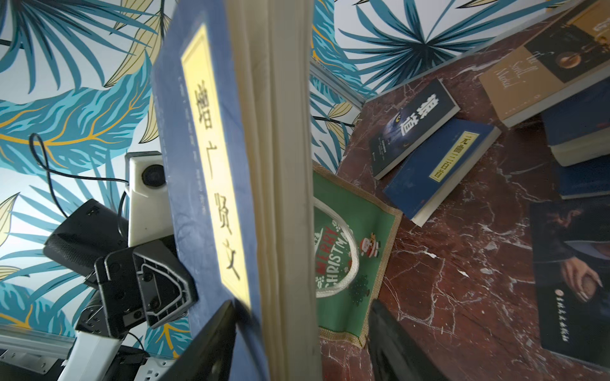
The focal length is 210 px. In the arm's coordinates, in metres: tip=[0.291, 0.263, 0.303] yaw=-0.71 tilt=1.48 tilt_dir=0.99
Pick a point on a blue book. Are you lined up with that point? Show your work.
Blue book: pixel (437, 165)
Where the gripper would land if lowered straight down: (301, 309)
Offset right in the image ~ 0.058 m
Offset up in the image ~ 0.298 m
Image right, in the arm's axes = (cos(yaw), sin(yaw)) = (cos(-0.71), sin(-0.71)) = (0.758, -0.652)
Image up, in the arm's axes = (-sin(yaw), cos(yaw)) = (0.652, 0.758)
Move = offset right * image right + offset up * image up = 0.058 * (0.758, -0.652) + 0.298 * (0.652, 0.758) = (0.238, 0.188) m
New position = tip + move = (0.291, 0.263) + (0.238, 0.188) = (0.529, 0.451) m
Distance to move = sqrt(0.238**2 + 0.188**2) = 0.303 m
Lined up (within 0.02 m)? 0.303 >= 0.02, so no
